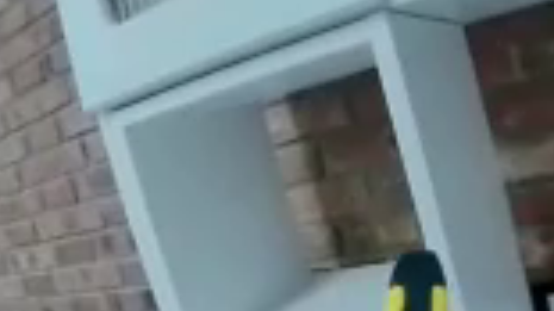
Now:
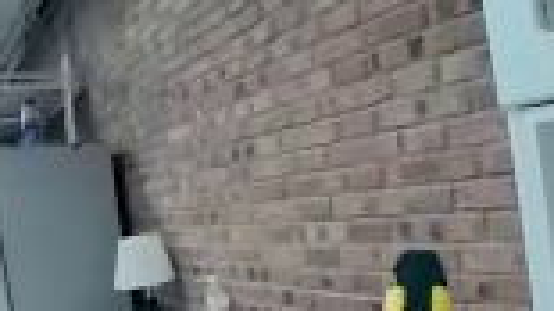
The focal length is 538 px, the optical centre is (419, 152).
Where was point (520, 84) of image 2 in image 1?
[100, 85]
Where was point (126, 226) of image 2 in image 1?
out of view
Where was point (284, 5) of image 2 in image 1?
out of view
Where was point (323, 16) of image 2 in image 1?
out of view
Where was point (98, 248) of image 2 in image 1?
out of view
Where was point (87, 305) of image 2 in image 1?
out of view
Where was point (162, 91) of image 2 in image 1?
out of view
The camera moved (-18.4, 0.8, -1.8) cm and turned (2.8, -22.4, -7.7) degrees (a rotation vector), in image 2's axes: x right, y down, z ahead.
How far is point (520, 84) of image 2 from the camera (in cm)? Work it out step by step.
Same point in image 1: (100, 85)
Lens distortion: too large to triangulate
Depth by eye ≈ 51.9 cm
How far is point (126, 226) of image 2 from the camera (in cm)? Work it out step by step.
Same point in image 1: out of view, so can't triangulate
Depth by eye ≈ 218.4 cm
